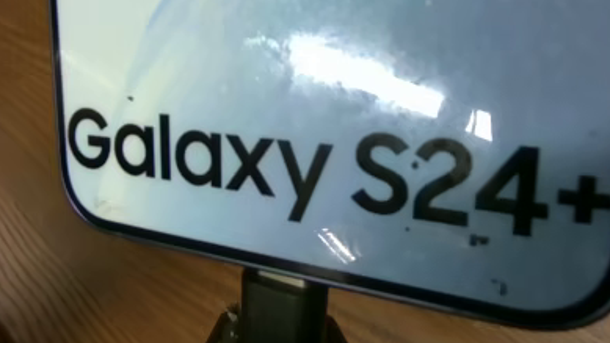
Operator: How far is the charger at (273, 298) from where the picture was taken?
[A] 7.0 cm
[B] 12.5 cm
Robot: A
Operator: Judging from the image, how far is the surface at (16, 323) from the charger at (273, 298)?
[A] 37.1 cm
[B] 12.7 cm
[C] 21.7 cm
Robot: A
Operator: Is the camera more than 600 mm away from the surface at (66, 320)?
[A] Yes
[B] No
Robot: B
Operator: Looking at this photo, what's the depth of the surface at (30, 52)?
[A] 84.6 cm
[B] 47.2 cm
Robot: B
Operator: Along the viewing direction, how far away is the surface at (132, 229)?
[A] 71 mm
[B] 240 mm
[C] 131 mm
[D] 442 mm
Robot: A
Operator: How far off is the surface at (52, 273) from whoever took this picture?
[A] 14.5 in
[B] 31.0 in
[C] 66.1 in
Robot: A
